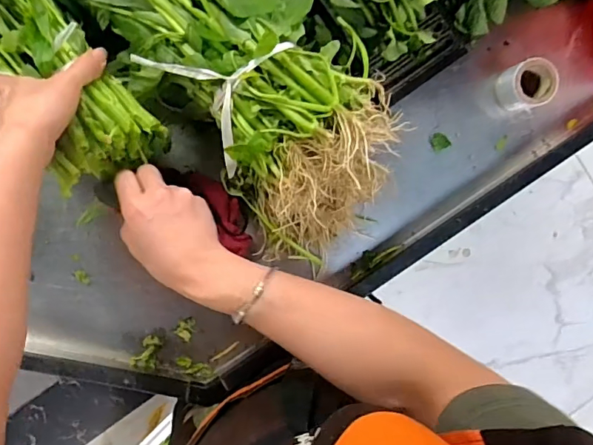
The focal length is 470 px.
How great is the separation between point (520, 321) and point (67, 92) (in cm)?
143.0

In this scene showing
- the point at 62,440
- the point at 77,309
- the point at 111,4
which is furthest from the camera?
the point at 62,440

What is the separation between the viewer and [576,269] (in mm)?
1423

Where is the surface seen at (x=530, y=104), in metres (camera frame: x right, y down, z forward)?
(0.278, -0.140, 0.588)

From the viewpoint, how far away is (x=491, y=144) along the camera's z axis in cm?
61.6

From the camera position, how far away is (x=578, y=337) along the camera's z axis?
143.5 centimetres

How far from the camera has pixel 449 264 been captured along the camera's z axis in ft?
4.615

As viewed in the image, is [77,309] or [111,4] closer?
[111,4]

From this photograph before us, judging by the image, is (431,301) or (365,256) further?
(431,301)

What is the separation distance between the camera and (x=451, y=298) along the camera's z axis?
1433mm

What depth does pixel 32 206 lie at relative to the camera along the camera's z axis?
35.3 cm

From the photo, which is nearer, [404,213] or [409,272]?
[404,213]

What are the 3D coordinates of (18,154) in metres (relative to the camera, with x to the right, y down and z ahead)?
(-0.209, -0.051, 0.342)

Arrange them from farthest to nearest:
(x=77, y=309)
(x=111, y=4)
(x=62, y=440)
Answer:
(x=62, y=440), (x=77, y=309), (x=111, y=4)

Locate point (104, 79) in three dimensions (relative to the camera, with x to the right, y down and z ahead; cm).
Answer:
(-18.7, -13.9, 45.1)

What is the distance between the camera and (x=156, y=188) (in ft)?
1.374

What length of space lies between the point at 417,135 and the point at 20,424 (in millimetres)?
1374

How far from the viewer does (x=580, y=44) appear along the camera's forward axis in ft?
2.048

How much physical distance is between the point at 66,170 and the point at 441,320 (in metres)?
1.234

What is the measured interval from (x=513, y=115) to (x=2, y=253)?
1.881 ft

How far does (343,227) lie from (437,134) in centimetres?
16.8

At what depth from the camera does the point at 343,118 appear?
421mm

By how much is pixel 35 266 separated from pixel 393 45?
494mm
